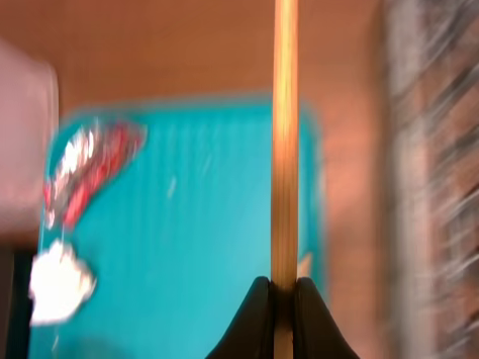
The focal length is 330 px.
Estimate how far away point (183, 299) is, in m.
0.327
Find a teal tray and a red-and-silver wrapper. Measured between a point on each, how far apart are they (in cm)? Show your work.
Teal tray: pixel (169, 238), depth ~ 33.8 cm
Red-and-silver wrapper: pixel (101, 148), depth ~ 31.5 cm
Offset across the image ~ 10.8 cm
Depth offset = 33.8 - 31.5 = 2.3 cm
Straight-line distance = sqrt(offset across the image**2 + depth offset**2) = sqrt(10.8**2 + 2.3**2) = 11.0 cm
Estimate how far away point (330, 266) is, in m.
0.312
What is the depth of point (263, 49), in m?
0.353
